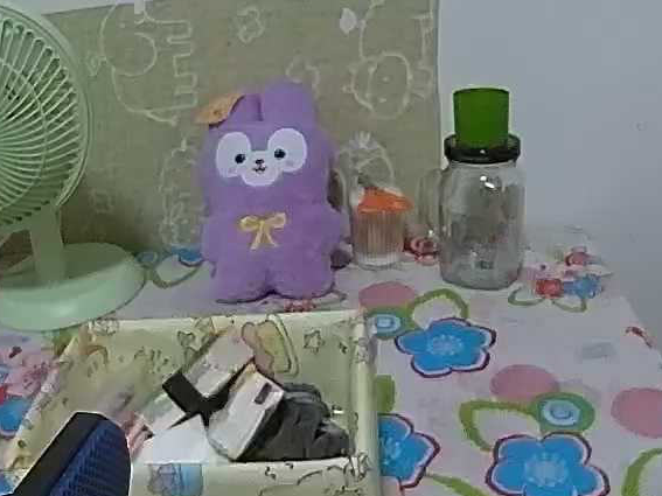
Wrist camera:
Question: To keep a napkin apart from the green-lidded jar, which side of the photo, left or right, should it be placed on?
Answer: left

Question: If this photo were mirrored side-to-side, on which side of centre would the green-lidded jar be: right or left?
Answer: left

